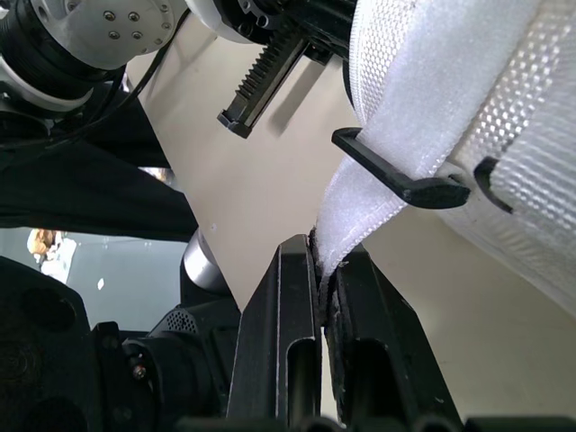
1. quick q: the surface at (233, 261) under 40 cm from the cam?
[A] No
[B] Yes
[B] Yes
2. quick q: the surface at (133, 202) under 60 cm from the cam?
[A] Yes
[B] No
[B] No
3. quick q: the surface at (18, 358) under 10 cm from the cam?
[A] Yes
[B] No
[B] No
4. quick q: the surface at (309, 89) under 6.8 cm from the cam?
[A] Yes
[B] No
[B] No
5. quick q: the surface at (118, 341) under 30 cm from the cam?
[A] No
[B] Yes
[B] Yes
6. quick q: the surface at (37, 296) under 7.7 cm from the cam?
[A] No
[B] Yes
[A] No
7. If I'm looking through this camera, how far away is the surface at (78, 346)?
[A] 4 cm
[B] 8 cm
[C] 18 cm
[C] 18 cm
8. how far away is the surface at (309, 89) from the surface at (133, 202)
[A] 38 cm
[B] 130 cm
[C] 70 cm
[C] 70 cm
